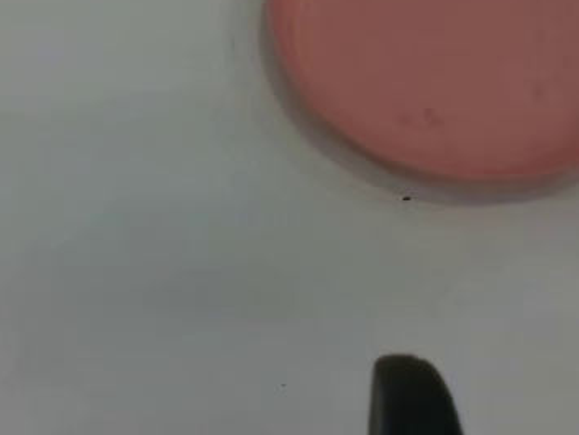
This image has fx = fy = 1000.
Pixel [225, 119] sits 0.491m from the camera.
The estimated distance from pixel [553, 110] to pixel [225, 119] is 0.160m.
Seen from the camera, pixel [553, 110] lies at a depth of 0.501m.
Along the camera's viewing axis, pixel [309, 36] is 0.510m out.
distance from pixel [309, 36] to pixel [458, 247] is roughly 0.132m
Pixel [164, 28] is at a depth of 0.513m.
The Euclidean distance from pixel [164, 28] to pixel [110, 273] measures 0.138m.
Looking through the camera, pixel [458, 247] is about 0.468m away.
